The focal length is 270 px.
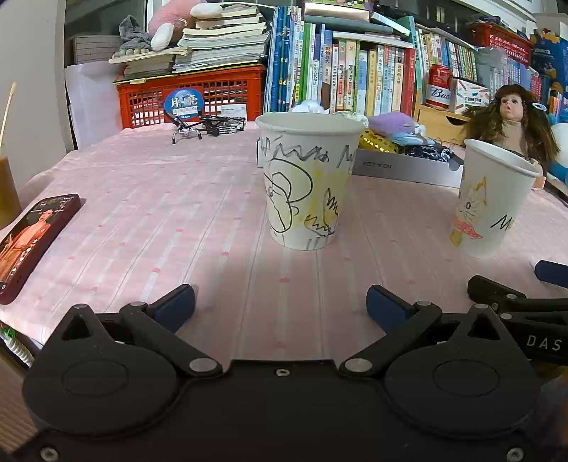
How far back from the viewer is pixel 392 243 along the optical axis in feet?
0.67

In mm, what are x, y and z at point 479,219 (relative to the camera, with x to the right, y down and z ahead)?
(162, -3, 175)

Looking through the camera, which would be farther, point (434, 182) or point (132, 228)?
point (434, 182)

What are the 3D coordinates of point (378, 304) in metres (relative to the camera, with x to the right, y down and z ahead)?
(0.048, 0.041, 0.123)

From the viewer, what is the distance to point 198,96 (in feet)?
1.79

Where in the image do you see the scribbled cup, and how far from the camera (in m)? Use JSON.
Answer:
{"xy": [307, 181], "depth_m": 0.163}

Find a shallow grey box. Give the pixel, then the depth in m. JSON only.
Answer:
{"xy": [405, 167], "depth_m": 0.306}

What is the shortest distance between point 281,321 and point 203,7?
641 millimetres

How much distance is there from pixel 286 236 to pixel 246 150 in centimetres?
23.8

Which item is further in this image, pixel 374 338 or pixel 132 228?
pixel 132 228

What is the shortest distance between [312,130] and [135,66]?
0.62m

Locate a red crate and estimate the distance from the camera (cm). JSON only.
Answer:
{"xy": [222, 88], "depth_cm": 53.4}

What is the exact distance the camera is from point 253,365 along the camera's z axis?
6.0 cm

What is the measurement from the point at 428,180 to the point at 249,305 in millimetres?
287

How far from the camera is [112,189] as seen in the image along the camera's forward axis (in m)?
0.28

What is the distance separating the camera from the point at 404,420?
3.8 cm

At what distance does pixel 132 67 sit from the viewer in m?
0.50

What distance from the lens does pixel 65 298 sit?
0.442 feet

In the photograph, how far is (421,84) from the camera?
0.56 meters

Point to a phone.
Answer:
(32, 238)

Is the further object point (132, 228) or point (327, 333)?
point (132, 228)
